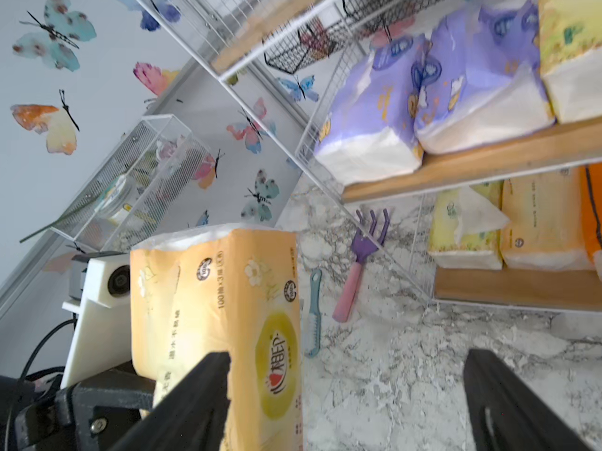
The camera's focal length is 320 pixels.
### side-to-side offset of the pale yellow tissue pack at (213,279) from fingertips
left by 5.9 centimetres

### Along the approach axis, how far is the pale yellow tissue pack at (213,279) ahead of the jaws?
5.0 centimetres

